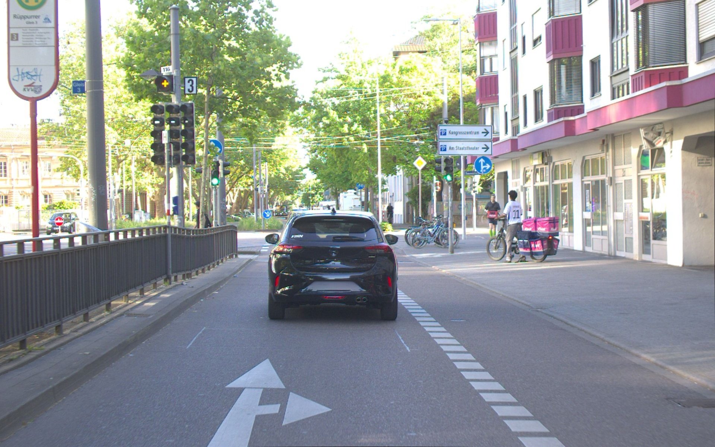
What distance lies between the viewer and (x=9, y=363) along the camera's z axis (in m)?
10.3

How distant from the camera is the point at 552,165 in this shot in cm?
4696

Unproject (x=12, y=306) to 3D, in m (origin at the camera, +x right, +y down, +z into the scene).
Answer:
(-2.79, 0.71, 10.41)

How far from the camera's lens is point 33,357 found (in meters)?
10.8

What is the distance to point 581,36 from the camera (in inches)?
1535

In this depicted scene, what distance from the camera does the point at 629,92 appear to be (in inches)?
1367

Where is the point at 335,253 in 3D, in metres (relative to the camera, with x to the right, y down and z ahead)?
(-0.24, 0.42, 15.85)

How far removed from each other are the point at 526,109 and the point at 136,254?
37.5 m

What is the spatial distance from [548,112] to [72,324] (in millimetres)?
36571

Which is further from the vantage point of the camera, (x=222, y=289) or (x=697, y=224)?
(x=697, y=224)

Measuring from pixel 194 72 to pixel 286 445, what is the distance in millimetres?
26456

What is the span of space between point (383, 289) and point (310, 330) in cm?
103

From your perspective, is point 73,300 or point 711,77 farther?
point 711,77

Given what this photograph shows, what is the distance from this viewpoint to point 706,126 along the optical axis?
27.7m

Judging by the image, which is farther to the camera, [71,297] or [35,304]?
[71,297]

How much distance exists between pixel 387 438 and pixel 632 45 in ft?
90.7

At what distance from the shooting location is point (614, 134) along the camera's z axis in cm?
3570

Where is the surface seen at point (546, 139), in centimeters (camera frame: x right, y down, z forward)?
(606, -249, 4050)

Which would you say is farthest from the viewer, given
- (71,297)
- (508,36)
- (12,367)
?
(508,36)

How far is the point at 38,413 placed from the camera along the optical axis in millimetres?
8624

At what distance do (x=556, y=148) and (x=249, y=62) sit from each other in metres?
14.6

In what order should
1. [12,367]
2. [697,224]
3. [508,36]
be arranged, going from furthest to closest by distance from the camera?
[508,36]
[697,224]
[12,367]

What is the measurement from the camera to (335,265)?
51.9ft
